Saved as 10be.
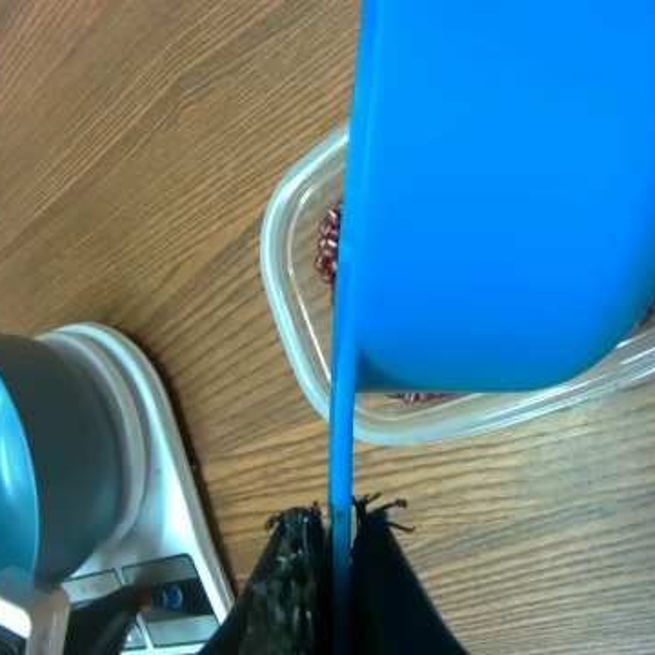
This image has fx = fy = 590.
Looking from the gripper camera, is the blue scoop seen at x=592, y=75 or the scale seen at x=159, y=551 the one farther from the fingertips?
The scale.
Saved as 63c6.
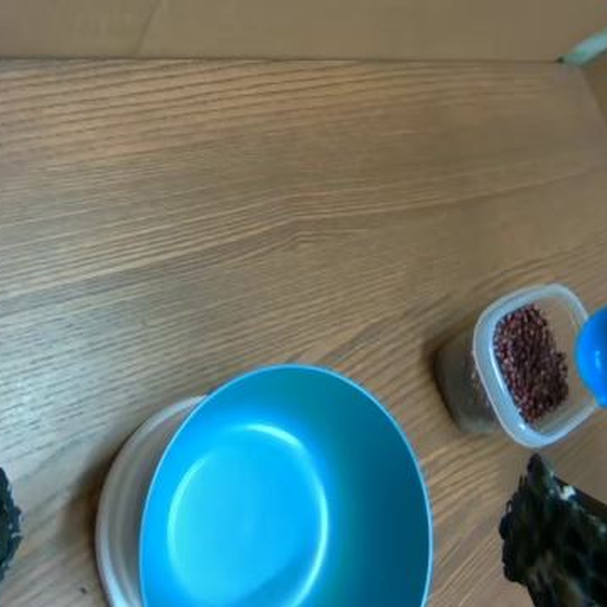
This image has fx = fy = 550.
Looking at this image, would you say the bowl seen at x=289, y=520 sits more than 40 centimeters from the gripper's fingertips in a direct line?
No.
